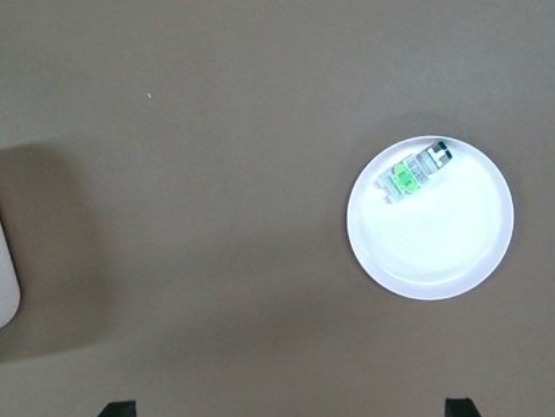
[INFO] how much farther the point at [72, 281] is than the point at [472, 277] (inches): 3.8
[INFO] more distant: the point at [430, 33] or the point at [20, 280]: point at [20, 280]
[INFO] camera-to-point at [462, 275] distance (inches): 22.7
